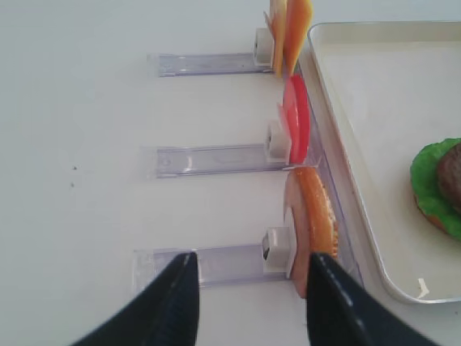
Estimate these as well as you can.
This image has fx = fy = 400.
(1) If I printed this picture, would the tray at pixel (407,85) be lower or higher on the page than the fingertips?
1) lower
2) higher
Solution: 2) higher
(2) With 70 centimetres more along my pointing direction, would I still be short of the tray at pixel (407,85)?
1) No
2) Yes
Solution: 1) No
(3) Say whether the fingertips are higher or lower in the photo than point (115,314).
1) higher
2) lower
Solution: 1) higher
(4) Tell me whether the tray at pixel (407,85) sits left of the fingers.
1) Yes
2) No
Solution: 2) No
